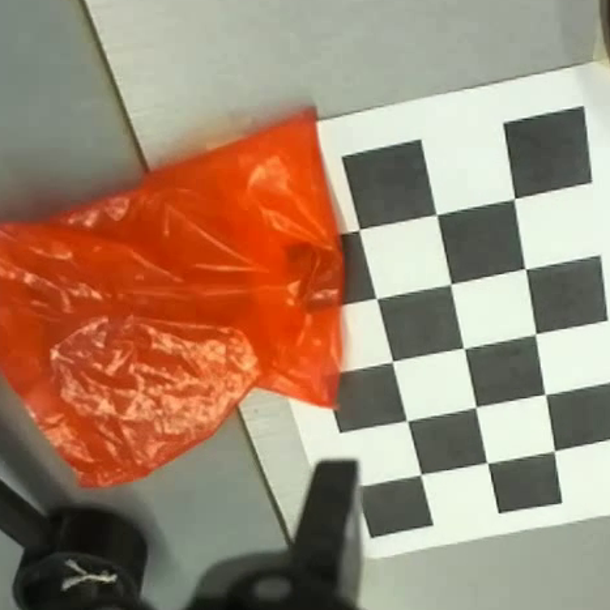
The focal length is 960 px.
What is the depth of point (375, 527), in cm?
58.8
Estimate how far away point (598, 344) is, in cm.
53.0
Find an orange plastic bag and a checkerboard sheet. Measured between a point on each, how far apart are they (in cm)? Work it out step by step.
Orange plastic bag: at (166, 302), depth ≈ 48.1 cm
Checkerboard sheet: at (490, 327), depth ≈ 52.2 cm
Gap in the image plane ≈ 16.5 cm
Depth gap = 52.2 − 48.1 = 4.1 cm
Straight-line distance = √(gap in the image plane² + depth gap²) = √(16.5² + 4.1²) = 17.0 cm
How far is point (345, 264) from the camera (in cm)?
49.8
